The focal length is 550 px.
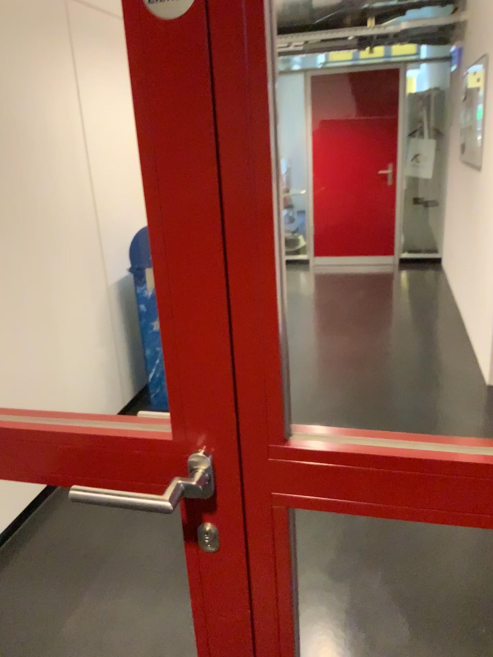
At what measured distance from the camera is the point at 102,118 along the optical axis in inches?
112

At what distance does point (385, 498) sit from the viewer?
2.24 ft

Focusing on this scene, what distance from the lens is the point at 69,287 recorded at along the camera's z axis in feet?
8.52

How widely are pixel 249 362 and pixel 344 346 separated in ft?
3.09

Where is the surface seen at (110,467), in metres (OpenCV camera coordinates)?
(-0.19, 0.20, 0.77)

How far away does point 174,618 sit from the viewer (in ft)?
5.90

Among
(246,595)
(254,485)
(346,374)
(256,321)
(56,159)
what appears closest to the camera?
(256,321)

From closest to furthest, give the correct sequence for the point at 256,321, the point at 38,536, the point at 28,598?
the point at 256,321 < the point at 28,598 < the point at 38,536

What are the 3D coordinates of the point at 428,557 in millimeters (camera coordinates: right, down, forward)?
(662, 841, 2012)

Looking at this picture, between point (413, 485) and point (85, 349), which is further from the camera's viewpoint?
point (85, 349)

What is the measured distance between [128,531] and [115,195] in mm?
1740

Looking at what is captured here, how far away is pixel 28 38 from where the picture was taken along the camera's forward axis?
2.25 m

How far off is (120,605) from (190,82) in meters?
1.80

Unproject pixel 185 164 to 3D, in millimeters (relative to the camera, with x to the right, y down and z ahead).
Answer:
(-68, -176, 599)

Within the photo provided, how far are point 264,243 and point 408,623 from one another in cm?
160

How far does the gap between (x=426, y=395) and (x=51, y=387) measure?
1.68m

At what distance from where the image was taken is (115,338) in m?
3.08

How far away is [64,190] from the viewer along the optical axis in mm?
2539

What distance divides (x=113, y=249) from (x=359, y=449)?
8.42 feet

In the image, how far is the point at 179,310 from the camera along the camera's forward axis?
66 centimetres

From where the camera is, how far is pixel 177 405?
714mm

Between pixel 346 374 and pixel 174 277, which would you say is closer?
pixel 174 277

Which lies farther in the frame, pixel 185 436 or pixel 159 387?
pixel 159 387
